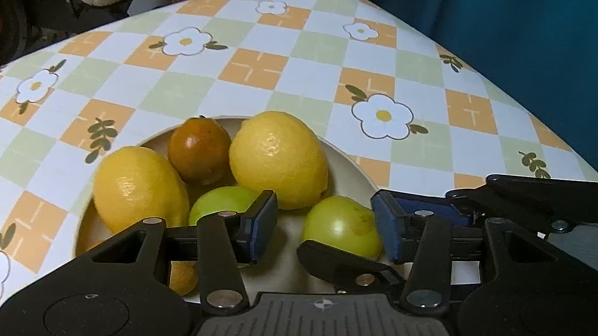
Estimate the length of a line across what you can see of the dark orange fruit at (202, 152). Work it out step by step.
Real size ≈ 4.3 cm
Opposite edges: (182, 124), (221, 179)
Size in the image = sqrt((221 - 182)^2 + (179 - 124)^2) = 67 px
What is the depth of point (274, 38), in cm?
36.1
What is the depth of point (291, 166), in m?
0.189
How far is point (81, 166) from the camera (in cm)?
21.4
